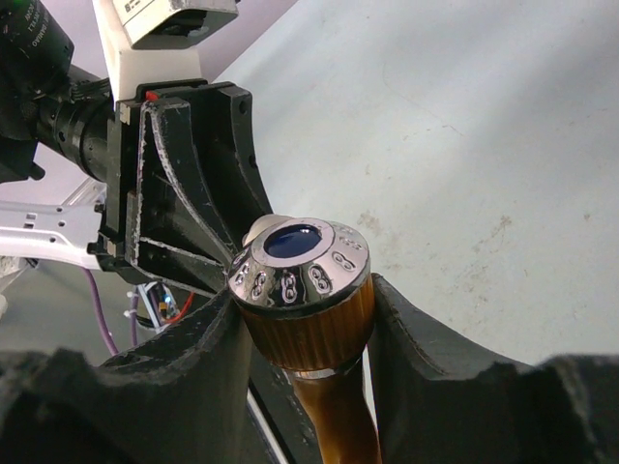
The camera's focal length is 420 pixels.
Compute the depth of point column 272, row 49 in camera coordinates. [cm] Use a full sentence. Along the camera's viewing axis, point column 272, row 49 is 66.7 cm out.
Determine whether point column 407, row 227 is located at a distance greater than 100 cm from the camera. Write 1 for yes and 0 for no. 0
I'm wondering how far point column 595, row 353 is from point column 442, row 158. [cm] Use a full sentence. The segment joining point column 442, row 158 and point column 595, row 353 has a length of 24.4 cm.
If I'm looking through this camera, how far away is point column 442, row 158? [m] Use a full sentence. The z-distance from the camera to point column 442, row 158 is 0.475 m.
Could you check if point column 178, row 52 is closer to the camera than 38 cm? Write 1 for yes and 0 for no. 1
